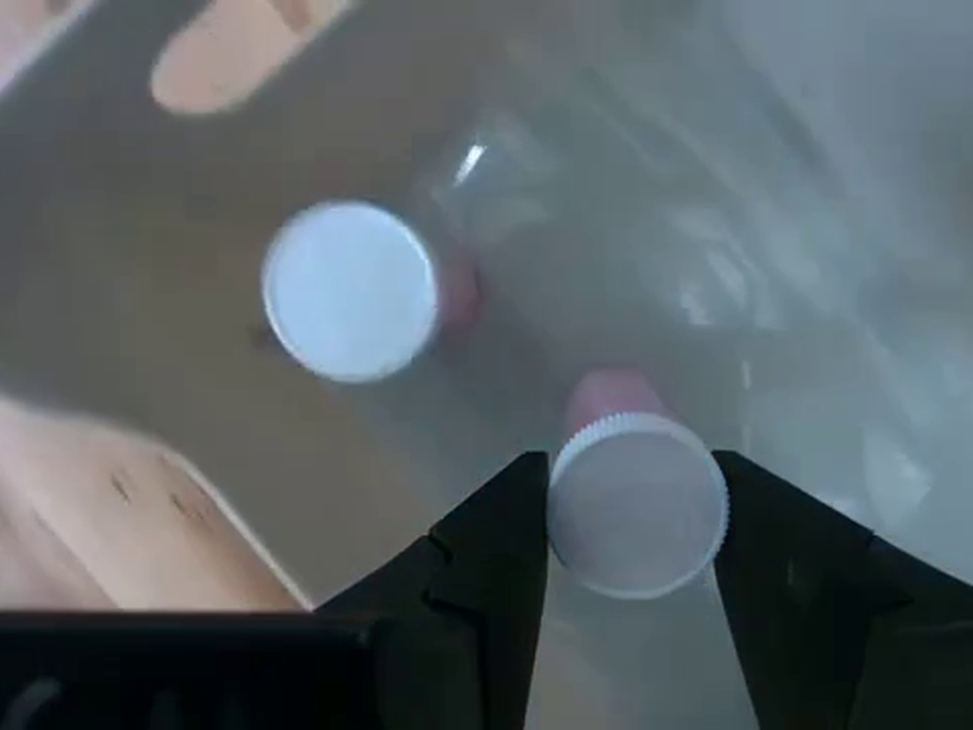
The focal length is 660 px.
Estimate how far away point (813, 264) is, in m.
0.151
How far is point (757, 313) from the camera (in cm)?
15.2
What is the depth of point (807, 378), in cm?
15.3
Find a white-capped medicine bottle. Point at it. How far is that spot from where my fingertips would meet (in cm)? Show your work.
Where the fingertips would meet: at (638, 484), depth: about 11.0 cm
White-capped medicine bottle: at (631, 503), depth: about 8.8 cm
Forward = object depth - fingertip depth = 8.8 - 11.0 = -2.2 cm
Right of the fingertips: about -0.3 cm
Down from the fingertips: about -0.1 cm
Straight-line distance = sqrt(forward^2 + right^2 + down^2) = sqrt((-2.2)^2 + (-0.3)^2 + (-0.1)^2) = 2.2 cm
